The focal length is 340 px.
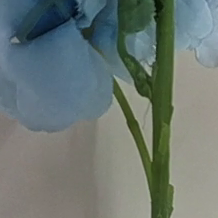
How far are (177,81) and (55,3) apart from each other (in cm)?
12.3

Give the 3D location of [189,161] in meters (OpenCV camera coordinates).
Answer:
(0.046, 0.030, 0.189)

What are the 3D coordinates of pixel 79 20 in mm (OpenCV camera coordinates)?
(-8, -23, 88)

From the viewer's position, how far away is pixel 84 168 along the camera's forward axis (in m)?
0.172

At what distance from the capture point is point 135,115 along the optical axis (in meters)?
0.185

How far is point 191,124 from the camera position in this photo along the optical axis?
7.63 inches

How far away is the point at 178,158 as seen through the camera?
0.614ft

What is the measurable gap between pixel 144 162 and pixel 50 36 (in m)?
0.109

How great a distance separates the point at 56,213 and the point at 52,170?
2.2 centimetres

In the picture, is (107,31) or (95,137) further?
(95,137)

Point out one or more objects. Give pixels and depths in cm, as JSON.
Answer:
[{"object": "pale blue flower", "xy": [45, 39], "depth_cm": 8.9}]

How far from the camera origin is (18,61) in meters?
0.088

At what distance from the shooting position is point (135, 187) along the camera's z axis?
0.579 ft

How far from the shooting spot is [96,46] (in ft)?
0.292

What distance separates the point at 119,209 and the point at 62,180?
33 millimetres

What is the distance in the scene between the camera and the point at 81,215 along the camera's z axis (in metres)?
0.166

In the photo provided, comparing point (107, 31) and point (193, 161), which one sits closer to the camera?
point (107, 31)
